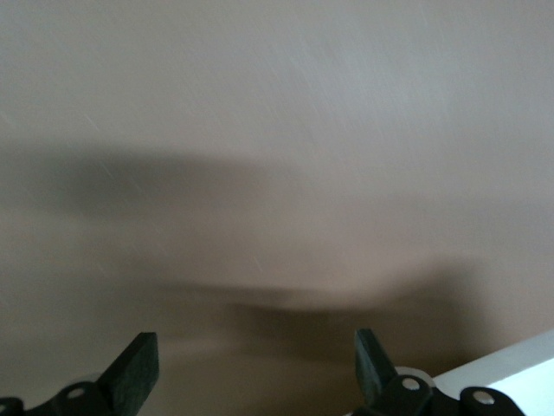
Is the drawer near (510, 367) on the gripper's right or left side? Right.
